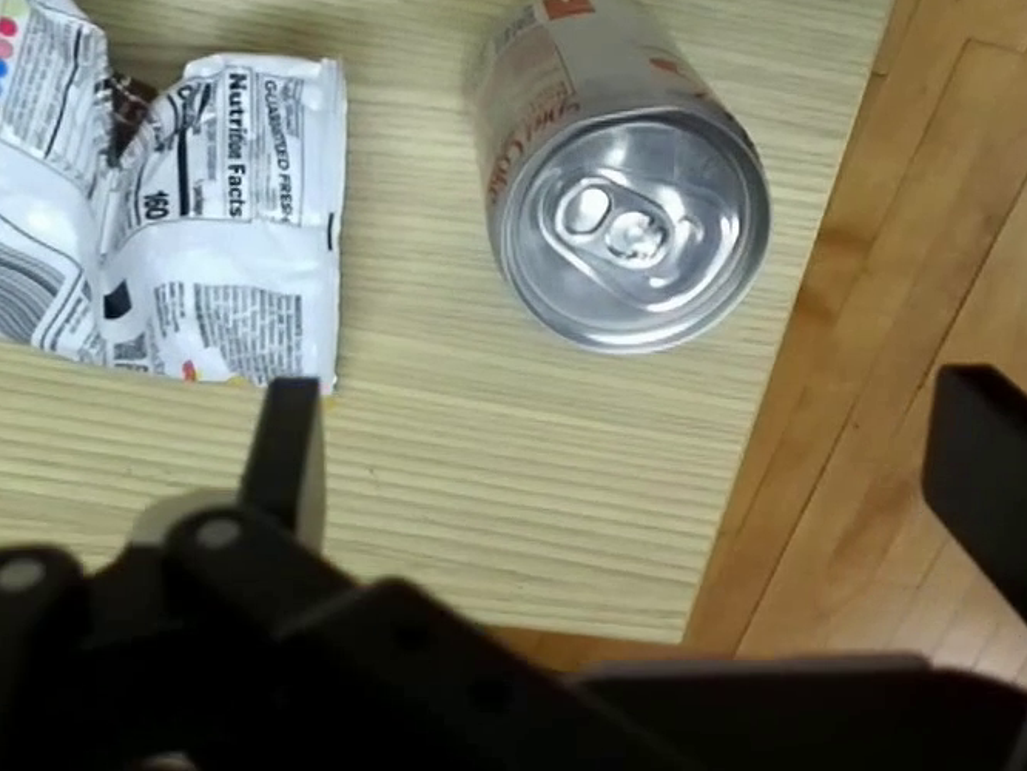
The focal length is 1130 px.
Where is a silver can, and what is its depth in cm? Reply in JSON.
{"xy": [626, 184], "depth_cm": 22.1}
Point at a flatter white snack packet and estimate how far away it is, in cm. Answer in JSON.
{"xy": [133, 215], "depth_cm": 29.7}
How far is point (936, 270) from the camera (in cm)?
113.8
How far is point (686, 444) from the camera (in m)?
0.373
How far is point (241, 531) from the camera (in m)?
0.112
